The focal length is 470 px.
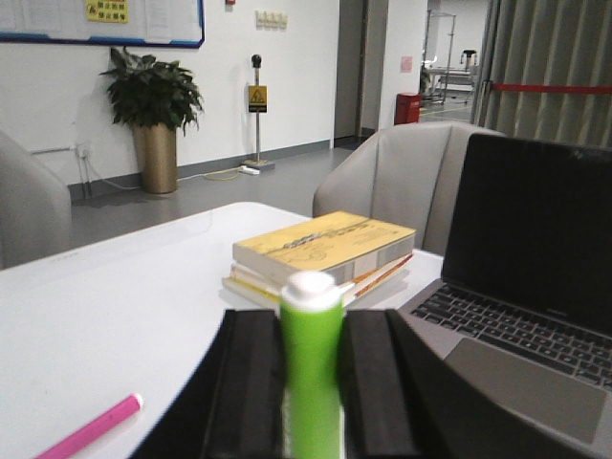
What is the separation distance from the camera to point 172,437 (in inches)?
2.90

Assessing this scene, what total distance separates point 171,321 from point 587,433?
42.1 centimetres

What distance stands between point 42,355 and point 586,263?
59.6cm

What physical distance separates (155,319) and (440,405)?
0.517 metres

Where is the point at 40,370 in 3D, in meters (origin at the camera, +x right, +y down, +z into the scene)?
(-0.253, 0.147, 0.459)

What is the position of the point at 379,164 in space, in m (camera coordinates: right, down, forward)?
(0.173, -0.121, 1.063)

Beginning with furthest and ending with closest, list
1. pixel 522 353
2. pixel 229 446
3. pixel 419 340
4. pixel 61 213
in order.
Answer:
pixel 61 213 → pixel 522 353 → pixel 419 340 → pixel 229 446

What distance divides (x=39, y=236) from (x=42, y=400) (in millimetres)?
636

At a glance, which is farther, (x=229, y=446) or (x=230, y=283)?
(x=230, y=283)

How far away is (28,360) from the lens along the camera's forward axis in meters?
0.471

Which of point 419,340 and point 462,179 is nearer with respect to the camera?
point 419,340

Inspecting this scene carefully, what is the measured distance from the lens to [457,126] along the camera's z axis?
1.033m

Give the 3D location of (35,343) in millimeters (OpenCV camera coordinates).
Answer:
(-280, 131, 499)

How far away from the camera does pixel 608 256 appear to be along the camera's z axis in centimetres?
52.7

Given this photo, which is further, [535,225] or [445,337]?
[535,225]

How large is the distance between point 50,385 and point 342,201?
2.363ft

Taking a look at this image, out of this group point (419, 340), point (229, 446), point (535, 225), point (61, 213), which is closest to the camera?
point (229, 446)

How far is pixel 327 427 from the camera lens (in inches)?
4.43

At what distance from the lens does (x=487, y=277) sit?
614 mm

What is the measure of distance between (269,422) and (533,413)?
41.8 cm

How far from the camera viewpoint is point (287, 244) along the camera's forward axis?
0.606 metres

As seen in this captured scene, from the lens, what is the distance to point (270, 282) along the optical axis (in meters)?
0.571

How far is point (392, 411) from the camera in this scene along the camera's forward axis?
0.269 feet
